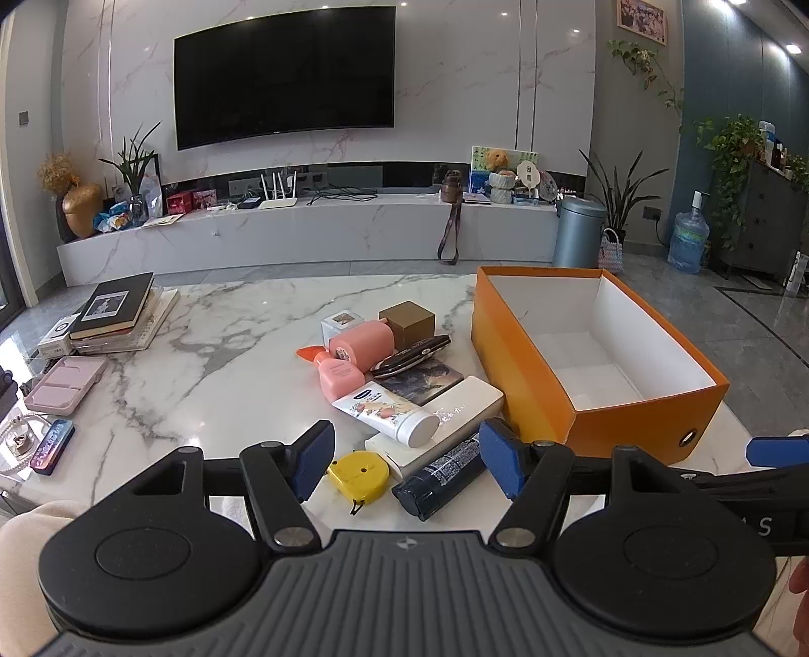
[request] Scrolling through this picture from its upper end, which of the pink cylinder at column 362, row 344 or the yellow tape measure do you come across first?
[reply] the pink cylinder
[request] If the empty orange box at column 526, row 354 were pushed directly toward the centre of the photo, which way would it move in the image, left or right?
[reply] left
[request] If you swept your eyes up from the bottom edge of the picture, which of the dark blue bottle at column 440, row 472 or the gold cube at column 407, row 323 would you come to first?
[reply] the dark blue bottle
